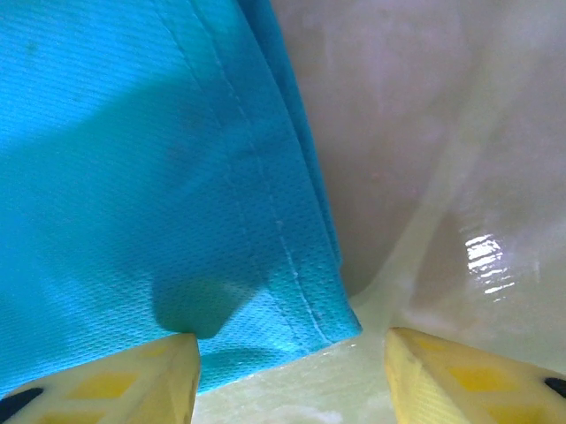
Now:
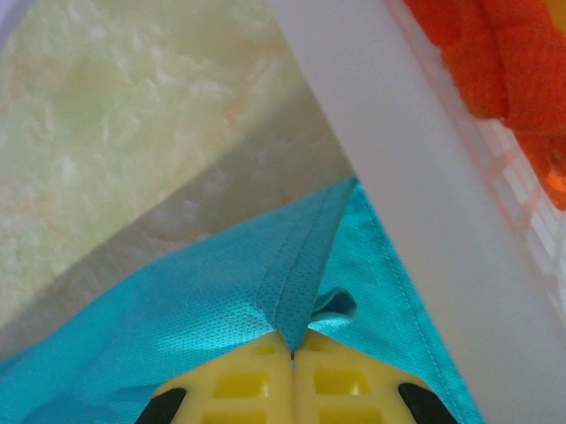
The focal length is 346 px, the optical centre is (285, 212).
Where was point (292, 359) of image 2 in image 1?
moved
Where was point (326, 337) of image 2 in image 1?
moved
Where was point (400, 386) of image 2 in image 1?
on the gripper
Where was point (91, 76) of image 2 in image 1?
out of view
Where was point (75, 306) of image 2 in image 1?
out of view
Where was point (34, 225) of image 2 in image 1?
out of view
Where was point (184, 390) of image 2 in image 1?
on the gripper
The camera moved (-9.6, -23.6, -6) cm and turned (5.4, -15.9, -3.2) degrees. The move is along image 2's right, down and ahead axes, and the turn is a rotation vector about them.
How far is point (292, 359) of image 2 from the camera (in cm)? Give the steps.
In image 1: it moved, so can't triangulate
Depth by eye ≈ 7.5 cm
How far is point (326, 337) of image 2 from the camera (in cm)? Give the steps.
In image 1: it moved, so can't triangulate
Depth by eye ≈ 8.5 cm
